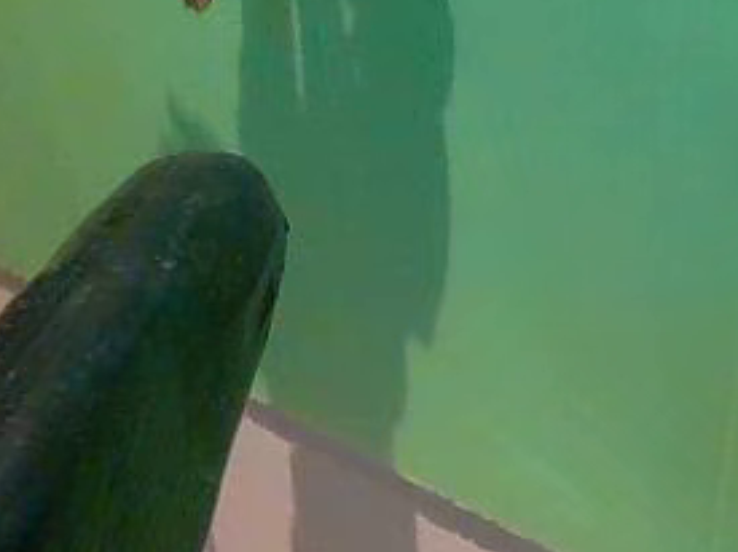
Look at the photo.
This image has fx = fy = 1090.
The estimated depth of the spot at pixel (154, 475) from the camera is 77 millimeters.
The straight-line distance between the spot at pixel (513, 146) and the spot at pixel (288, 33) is 76 millimeters.
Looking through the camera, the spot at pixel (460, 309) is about 319 millimeters away.
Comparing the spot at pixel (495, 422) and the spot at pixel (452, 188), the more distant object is the spot at pixel (495, 422).
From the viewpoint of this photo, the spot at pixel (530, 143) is 264 millimeters away.
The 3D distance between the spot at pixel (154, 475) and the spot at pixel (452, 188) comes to 222 millimeters.
